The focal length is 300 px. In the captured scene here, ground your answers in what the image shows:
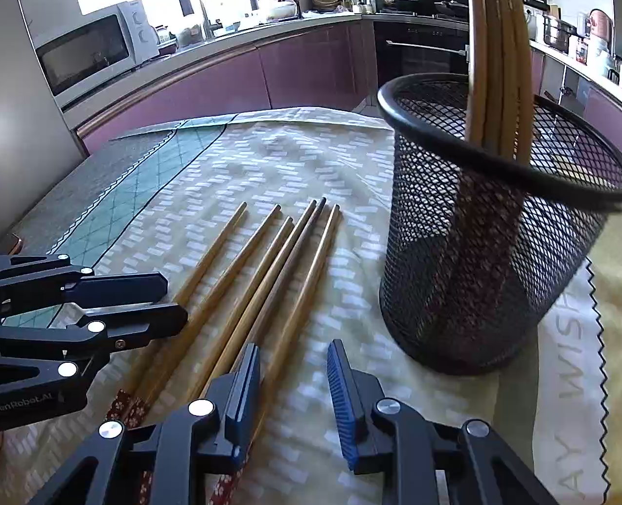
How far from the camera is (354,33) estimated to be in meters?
1.687

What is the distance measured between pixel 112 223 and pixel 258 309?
0.576 ft

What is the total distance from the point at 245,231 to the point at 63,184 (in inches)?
14.15

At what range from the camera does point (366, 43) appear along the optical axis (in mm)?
1779

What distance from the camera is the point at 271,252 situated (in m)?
0.167

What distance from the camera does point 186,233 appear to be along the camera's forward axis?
192mm

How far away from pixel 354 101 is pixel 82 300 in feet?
7.154

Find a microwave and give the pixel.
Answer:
(93, 47)

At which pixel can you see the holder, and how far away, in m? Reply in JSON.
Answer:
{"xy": [499, 242], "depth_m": 0.063}

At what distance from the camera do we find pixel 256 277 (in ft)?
0.510

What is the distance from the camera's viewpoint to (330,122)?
0.880 feet

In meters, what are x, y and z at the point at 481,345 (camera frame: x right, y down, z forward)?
(0.063, 0.032, 0.093)

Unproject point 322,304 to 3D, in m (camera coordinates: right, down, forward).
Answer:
(0.006, 0.025, 0.141)

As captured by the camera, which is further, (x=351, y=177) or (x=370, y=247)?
(x=351, y=177)

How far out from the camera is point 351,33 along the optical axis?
1668 mm

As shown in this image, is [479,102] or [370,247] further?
[370,247]

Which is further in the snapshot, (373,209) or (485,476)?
(373,209)

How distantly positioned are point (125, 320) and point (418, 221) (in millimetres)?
123

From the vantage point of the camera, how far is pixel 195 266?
0.170 m
